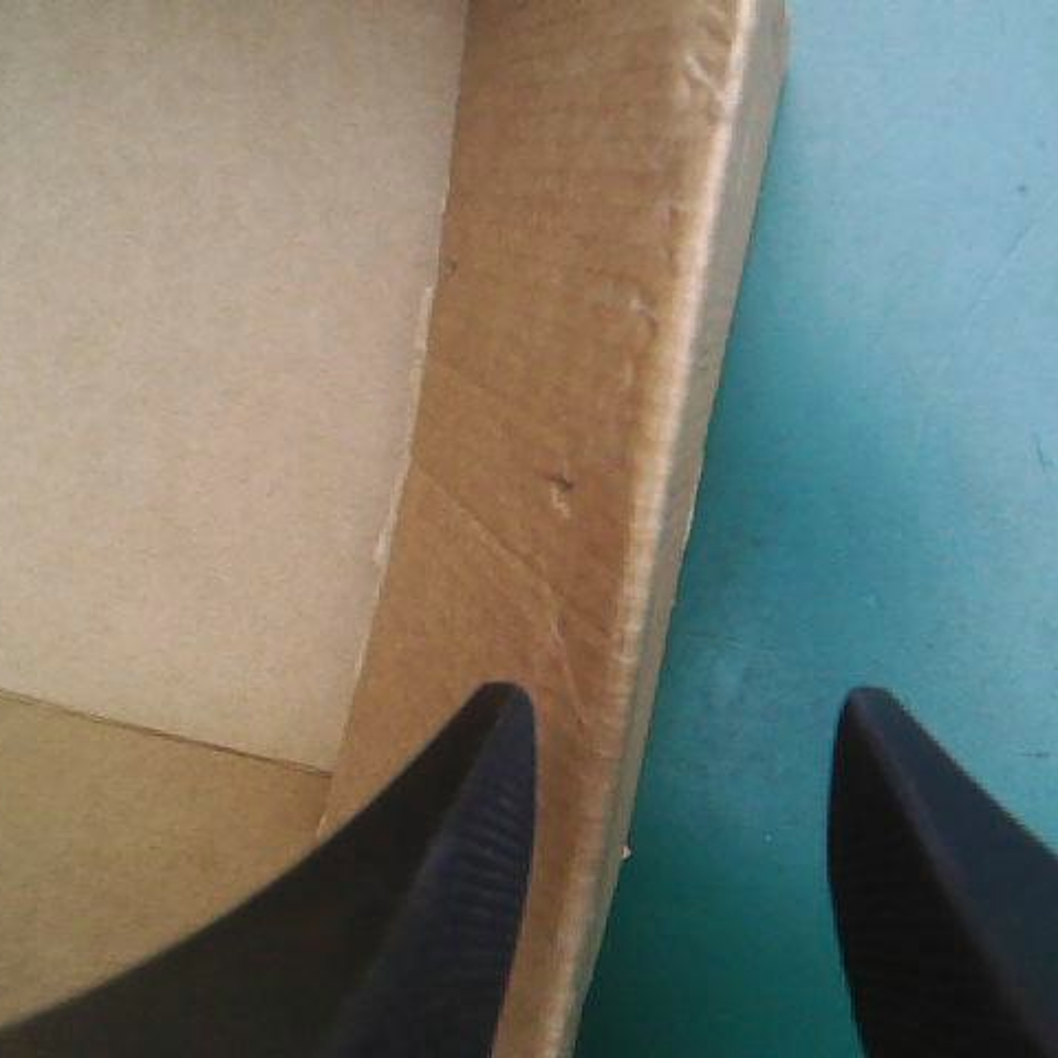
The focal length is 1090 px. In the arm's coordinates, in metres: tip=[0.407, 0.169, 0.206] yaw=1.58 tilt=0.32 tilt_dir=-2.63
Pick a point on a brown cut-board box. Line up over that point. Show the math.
Brown cut-board box: pixel (254, 252)
Where the gripper would land: (758, 580)
Gap right in the image ≈ -0.111 m
Gap up in the image ≈ 0.069 m
Image right, in the arm's axes = (cos(yaw), sin(yaw)) = (cos(1.58), sin(1.58)) = (-0.009, 1.000)
Image up, in the arm's axes = (-sin(yaw), cos(yaw)) = (-1.000, -0.009)
Move = gap right × image right + gap up × image up = -0.111 × (-0.009, 1.000) + 0.069 × (-1.000, -0.009) = (-0.068, -0.112) m
New position = tip + move = (0.407, 0.169) + (-0.068, -0.112) = (0.339, 0.057) m
Length of the move = √((-0.068)² + (-0.112)²) = 0.131 m
Already lined up (within 0.02 m)? 0.131 ≥ 0.02, so no
